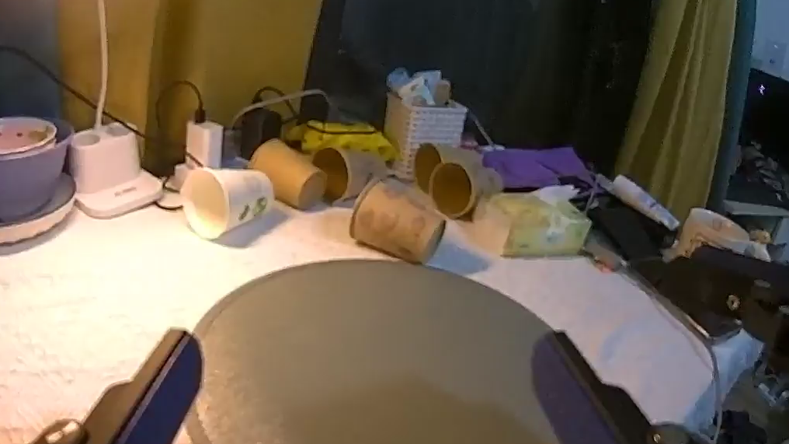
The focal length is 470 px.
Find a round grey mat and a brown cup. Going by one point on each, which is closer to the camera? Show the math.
Round grey mat: at (388, 407), depth ≈ 30.2 cm
Brown cup: at (396, 222), depth ≈ 48.0 cm
Comparison: 30.2 < 48.0
Closer to the camera: round grey mat
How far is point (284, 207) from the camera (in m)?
0.580
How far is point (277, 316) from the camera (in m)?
0.379
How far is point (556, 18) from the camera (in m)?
1.187
